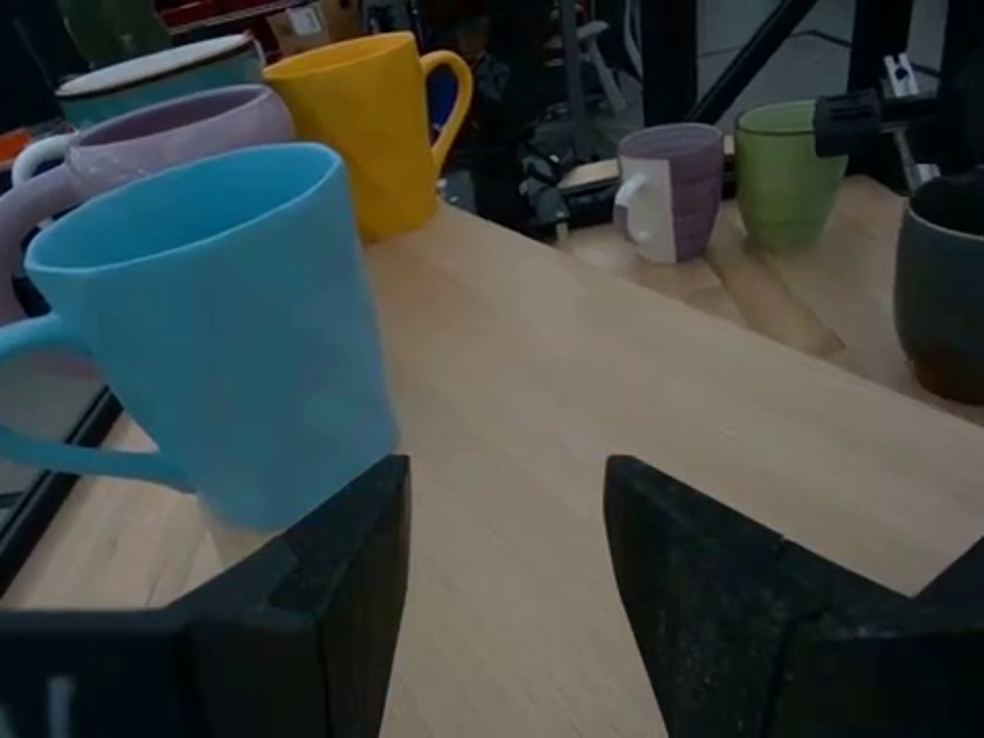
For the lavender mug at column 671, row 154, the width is 86mm.
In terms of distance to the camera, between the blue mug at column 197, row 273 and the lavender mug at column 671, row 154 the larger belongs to the lavender mug.
